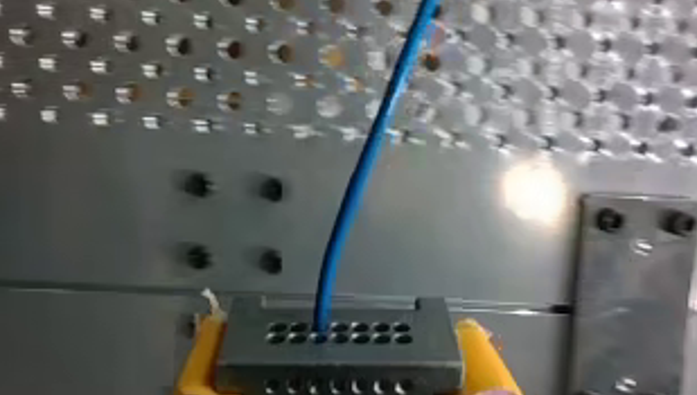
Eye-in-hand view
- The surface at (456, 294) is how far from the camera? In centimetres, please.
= 29.0
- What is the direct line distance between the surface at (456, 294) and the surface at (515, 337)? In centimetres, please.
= 3.2
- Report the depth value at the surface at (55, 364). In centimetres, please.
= 28.1
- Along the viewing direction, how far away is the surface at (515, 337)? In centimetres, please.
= 29.3
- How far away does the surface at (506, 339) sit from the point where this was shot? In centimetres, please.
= 29.3
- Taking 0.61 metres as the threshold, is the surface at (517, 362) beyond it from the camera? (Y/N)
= N.
